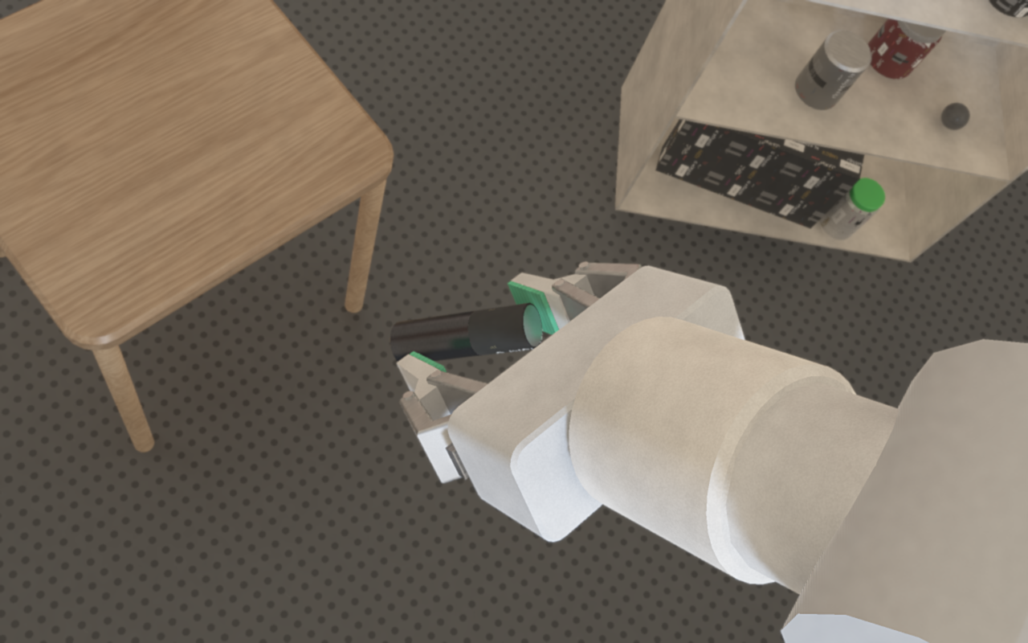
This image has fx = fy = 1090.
Nearer to camera: the battery seen at 469,333, or the spot at 959,577? The spot at 959,577 is nearer.
How far off is the battery seen at 469,333 from the spot at 649,69? Roughly is fine. Around 56 inches.
How much greater is the camera distance to the spot at 738,46 than to the spot at 884,465? Roughly is fine. The spot at 738,46 is farther by 55 inches.
Is the spot at 987,413 nearer the camera than the spot at 649,69 is? Return a boolean. True
Tell which is farther away: the spot at 667,463 or the spot at 16,436. The spot at 16,436 lies farther out.
